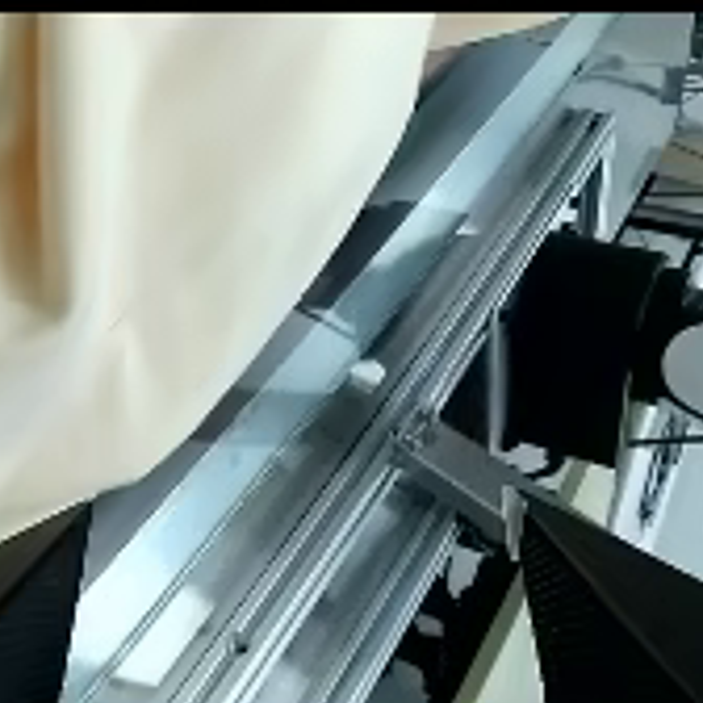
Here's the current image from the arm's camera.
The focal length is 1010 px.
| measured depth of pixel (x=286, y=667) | 45.4 centimeters. |
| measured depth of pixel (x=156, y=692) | 37.3 centimeters. |
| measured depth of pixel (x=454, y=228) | 52.0 centimeters. |
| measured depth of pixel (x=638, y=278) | 57.6 centimeters. |
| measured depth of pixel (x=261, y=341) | 28.1 centimeters. |
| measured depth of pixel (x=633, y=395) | 59.0 centimeters. |
